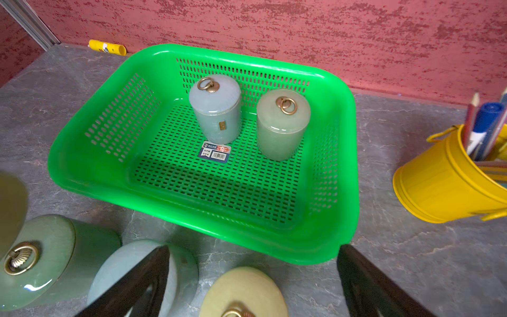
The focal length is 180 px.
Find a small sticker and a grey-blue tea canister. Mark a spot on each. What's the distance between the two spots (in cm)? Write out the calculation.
Small sticker: at (215, 152), depth ≈ 32.6 cm
Grey-blue tea canister: at (215, 93), depth ≈ 26.4 cm
Offset in the image plane ≈ 8.2 cm
Depth offset = 32.6 - 26.4 = 6.2 cm
Total distance = √(offset in the image plane² + depth offset²) = √(8.2² + 6.2²) = 10.3 cm
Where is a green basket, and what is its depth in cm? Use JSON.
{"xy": [280, 208], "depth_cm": 27.9}
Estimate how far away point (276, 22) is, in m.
0.359
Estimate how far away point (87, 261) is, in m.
0.198
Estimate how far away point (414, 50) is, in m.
0.344
